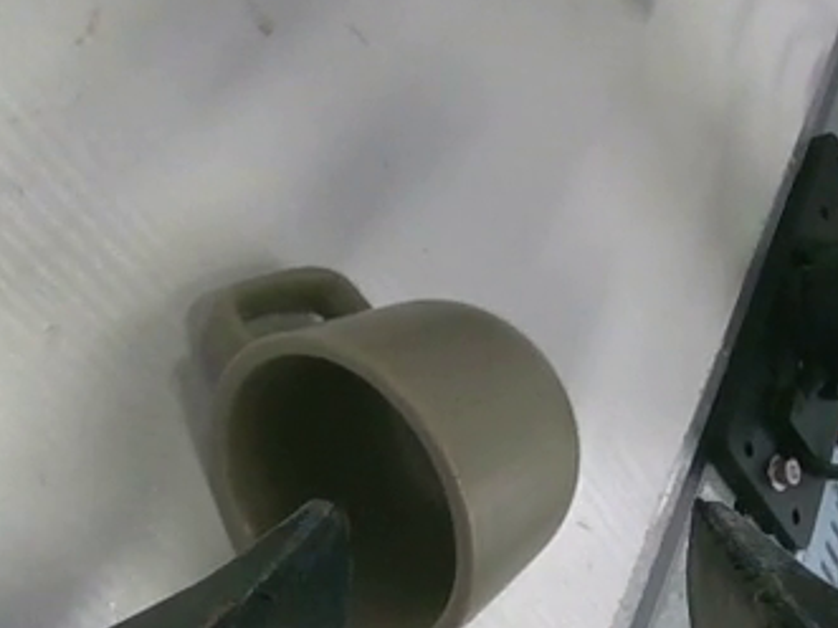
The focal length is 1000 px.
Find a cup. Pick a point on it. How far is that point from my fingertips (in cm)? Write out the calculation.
Where the fingertips would meet: at (523, 520), depth ~ 14.9 cm
Cup: at (416, 414), depth ~ 16.7 cm
Forward = object depth - fingertip depth = 16.7 - 14.9 = 1.8 cm
Right of the fingertips ~ -1.8 cm
Down from the fingertips ~ -1.6 cm
Distance = sqrt(forward**2 + right**2 + down**2) = sqrt(1.8**2 + (-1.8)**2 + (-1.6)**2) = 3.0 cm
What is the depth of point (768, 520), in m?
0.373
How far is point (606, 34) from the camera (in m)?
0.342
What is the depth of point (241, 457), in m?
0.200
